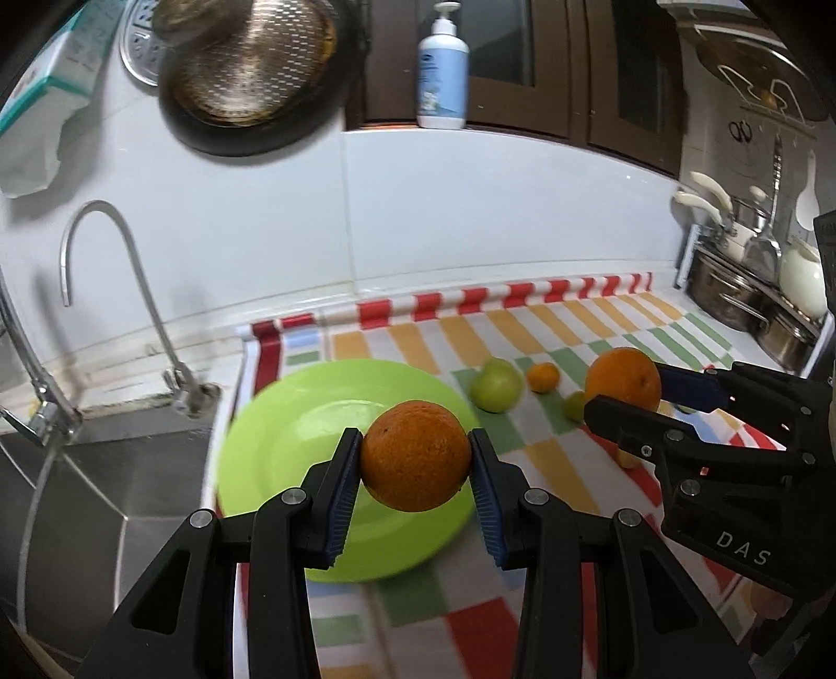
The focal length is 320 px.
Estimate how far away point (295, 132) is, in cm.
25.5
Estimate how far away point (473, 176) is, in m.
0.350
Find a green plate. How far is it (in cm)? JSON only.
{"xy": [291, 428], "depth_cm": 27.0}
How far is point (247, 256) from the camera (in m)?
0.332
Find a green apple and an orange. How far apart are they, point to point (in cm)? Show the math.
Green apple: at (497, 387), depth ~ 27.1 cm
Orange: at (416, 448), depth ~ 9.8 cm
Difference across the image ~ 7.1 cm
Depth difference = 27.1 - 9.8 = 17.3 cm
Straight-line distance = sqrt(difference across the image**2 + depth difference**2) = sqrt(7.1**2 + 17.3**2) = 18.7 cm
